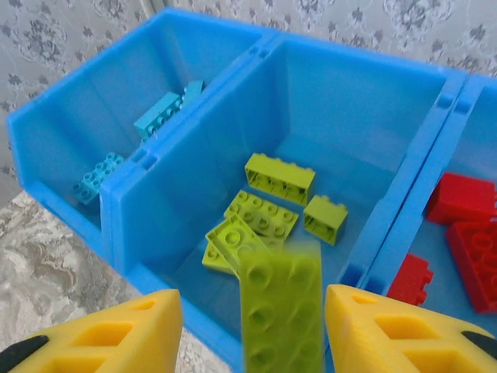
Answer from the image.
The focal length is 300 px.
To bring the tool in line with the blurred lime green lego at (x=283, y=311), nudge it right.
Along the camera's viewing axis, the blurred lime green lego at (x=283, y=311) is 99 mm out.
